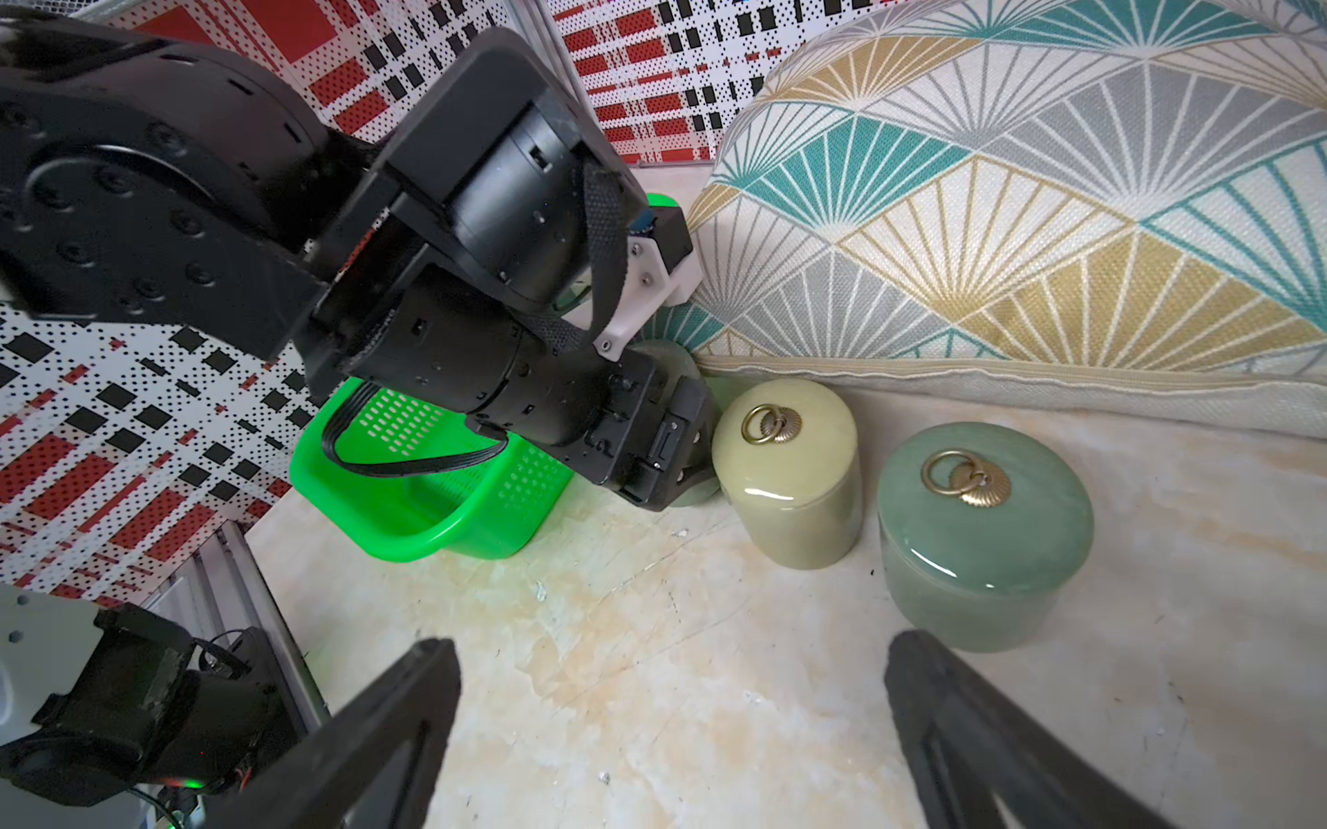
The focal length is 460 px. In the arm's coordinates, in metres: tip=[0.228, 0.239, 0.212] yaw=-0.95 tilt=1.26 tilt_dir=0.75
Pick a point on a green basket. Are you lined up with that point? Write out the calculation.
Green basket: pixel (477, 510)
Going straight down, the gripper lands at: (805, 801)
Gap right in the picture ≈ -0.170 m
Gap up in the picture ≈ 0.132 m
Picture right, in the arm's axes = (cos(yaw), sin(yaw)) = (cos(-0.95), sin(-0.95)) = (0.582, -0.813)
Picture up, in the arm's axes = (-sin(yaw), cos(yaw)) = (0.813, 0.582)
Move = gap right × picture right + gap up × picture up = -0.170 × (0.582, -0.813) + 0.132 × (0.813, 0.582) = (0.008, 0.215) m
Target = tip + move = (0.228, 0.239) + (0.008, 0.215) = (0.236, 0.454) m
Distance to move = √(0.008² + 0.215²) = 0.215 m
Lined up (within 0.02 m)? 0.215 ≥ 0.02, so no
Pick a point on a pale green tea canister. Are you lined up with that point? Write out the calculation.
Pale green tea canister: pixel (785, 436)
Going straight down, the gripper lands at: (805, 801)
Gap right in the picture ≈ 0.029 m (measured in the arm's xy plane; from this camera angle, the point appears left of the landing spot)
Gap up in the picture ≈ 0.133 m
Picture right, in the arm's axes = (cos(yaw), sin(yaw)) = (cos(-0.95), sin(-0.95)) = (0.582, -0.813)
Picture up, in the arm's axes = (-sin(yaw), cos(yaw)) = (0.813, 0.582)
Move = gap right × picture right + gap up × picture up = 0.029 × (0.582, -0.813) + 0.133 × (0.813, 0.582) = (0.125, 0.054) m
Target = tip + move = (0.228, 0.239) + (0.125, 0.054) = (0.353, 0.293) m
Distance to move = √(0.125² + 0.054²) = 0.136 m
Lined up (within 0.02 m)? 0.136 ≥ 0.02, so no
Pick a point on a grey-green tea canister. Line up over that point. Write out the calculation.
Grey-green tea canister: pixel (983, 505)
Going straight down, the gripper lands at: (805, 801)
Gap right in the picture ≈ 0.102 m
Gap up in the picture ≈ 0.079 m
Picture right, in the arm's axes = (cos(yaw), sin(yaw)) = (cos(-0.95), sin(-0.95)) = (0.582, -0.813)
Picture up, in the arm's axes = (-sin(yaw), cos(yaw)) = (0.813, 0.582)
Move = gap right × picture right + gap up × picture up = 0.102 × (0.582, -0.813) + 0.079 × (0.813, 0.582) = (0.124, -0.037) m
Target = tip + move = (0.228, 0.239) + (0.124, -0.037) = (0.352, 0.202) m
Distance to move = √(0.124² + (-0.037)²) = 0.129 m
Lined up before moving (within 0.02 m)? 0.129 ≥ 0.02, so no
